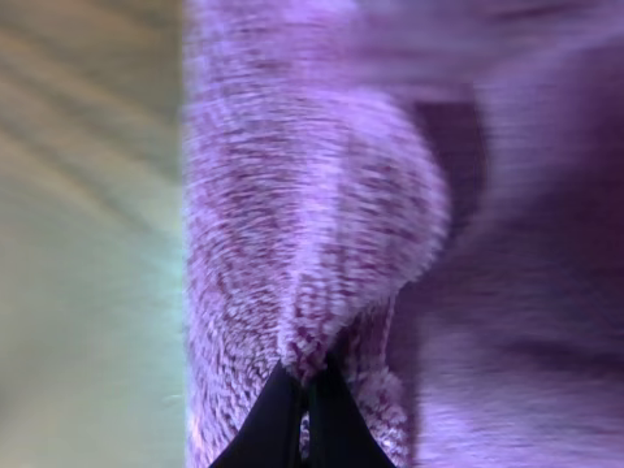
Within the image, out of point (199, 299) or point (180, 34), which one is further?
point (199, 299)

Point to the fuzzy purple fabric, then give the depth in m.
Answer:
(320,222), 0.099 m

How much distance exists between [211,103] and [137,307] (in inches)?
2.70

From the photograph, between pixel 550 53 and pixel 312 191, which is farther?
pixel 312 191

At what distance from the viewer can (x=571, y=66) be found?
0.074 metres

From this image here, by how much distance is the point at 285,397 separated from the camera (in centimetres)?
7.5

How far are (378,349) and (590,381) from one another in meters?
0.045

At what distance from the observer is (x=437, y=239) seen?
9.4cm

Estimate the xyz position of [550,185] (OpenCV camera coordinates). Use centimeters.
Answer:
(4.5, -0.9, 8.0)

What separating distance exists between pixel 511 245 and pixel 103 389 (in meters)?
0.142

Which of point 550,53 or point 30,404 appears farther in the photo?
point 30,404

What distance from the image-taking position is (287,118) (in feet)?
0.313

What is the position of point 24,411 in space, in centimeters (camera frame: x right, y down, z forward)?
(-12.3, 7.6, 17.6)

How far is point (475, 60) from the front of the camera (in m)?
0.081

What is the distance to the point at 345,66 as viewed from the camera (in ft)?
0.288

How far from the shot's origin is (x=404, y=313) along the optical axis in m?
0.102

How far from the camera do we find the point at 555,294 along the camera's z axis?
0.085 metres

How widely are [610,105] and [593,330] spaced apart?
1.69 inches
